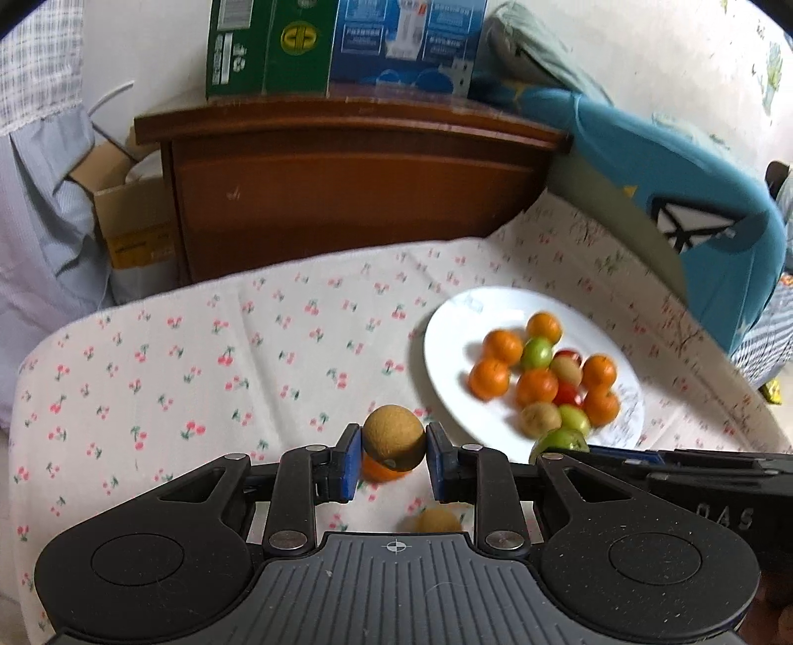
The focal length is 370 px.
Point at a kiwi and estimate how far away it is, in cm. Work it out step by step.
Pixel: (392, 435)
Endpoints: (382, 464), (409, 410)
Size in pixels = √((409 - 382)² + (464 - 410)²) = 60 px
Actual size ≈ 2.4 cm
Distance from the camera = focal length × actual size / size in pixels = 370 × 2.4 / 60 = 14.8 cm
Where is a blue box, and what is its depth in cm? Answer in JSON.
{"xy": [417, 43], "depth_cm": 43.7}
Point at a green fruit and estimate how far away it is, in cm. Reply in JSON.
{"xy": [538, 352], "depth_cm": 28.4}
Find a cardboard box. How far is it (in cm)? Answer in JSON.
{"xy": [265, 45], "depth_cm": 22.8}
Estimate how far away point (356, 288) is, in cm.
34.5
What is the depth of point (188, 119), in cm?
24.6
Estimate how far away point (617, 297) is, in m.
0.354
